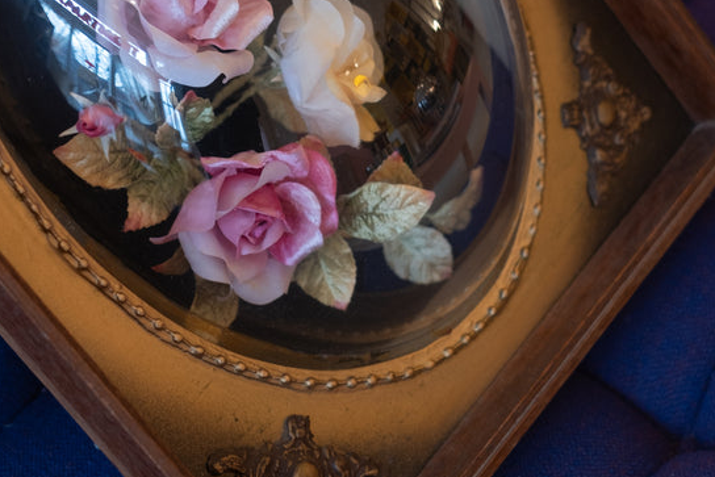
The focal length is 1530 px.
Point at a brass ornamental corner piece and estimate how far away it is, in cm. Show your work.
Position in the image: (602, 116)
Endpoints: (582, 22), (603, 201)
Apparent size = sqrt((603 - 582)^2 + (201 - 22)^2) = 180 px
Actual size: about 6.0 cm
Distance from the camera = focal length * actual size / apparent size = 1530 * 6.0 / 180 = 51.0 cm
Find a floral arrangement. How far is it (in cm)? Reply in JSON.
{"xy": [234, 54], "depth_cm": 42.4}
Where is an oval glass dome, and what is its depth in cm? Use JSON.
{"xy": [231, 17], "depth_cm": 42.3}
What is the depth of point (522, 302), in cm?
48.2
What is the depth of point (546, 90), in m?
0.501
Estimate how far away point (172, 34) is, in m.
0.417
